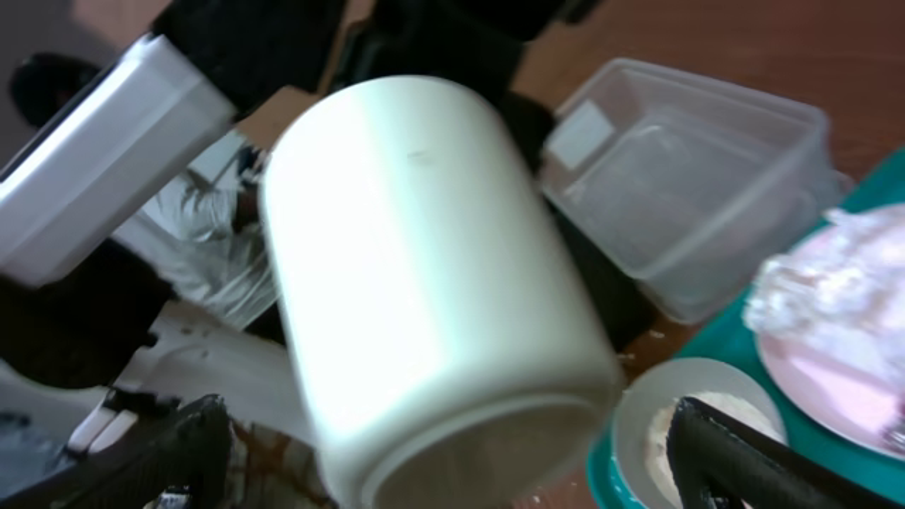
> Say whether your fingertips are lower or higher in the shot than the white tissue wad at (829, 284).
Lower.
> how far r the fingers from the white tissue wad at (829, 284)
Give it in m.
0.396 m.
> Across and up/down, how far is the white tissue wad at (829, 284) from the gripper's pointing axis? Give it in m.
0.296 m to the right, 0.099 m down.
